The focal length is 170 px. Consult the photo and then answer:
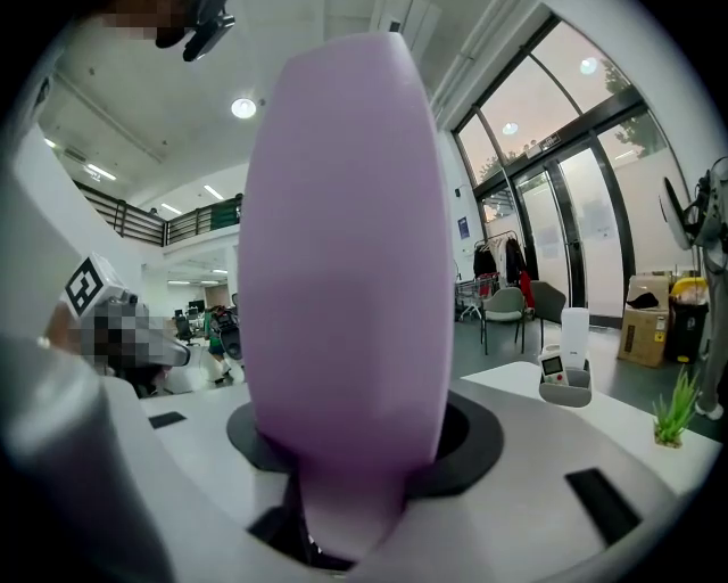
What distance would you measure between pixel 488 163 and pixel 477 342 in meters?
3.399

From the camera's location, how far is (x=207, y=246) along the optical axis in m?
3.288

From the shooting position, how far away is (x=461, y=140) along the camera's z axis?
9.837ft

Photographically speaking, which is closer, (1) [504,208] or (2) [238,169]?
(1) [504,208]

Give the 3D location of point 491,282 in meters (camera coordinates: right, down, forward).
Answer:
(2.136, -0.065, 2.499)

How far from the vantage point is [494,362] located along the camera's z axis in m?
1.443

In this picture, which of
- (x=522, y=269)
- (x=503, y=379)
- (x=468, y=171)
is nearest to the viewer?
(x=503, y=379)

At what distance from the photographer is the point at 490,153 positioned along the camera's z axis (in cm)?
240.1

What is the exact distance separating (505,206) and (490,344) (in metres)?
2.519

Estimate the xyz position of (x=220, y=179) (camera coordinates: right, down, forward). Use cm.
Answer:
(-457.0, -340.1, 393.6)

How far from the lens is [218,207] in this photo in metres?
3.436

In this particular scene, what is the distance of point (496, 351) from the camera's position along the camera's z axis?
1632 mm

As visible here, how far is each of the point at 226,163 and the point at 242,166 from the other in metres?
0.496

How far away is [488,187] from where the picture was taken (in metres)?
2.658

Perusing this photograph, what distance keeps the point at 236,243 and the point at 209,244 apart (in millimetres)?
782

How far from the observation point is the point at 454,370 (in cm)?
152.3

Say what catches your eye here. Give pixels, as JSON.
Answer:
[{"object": "folder", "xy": [341, 249]}]

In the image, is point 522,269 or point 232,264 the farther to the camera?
point 232,264
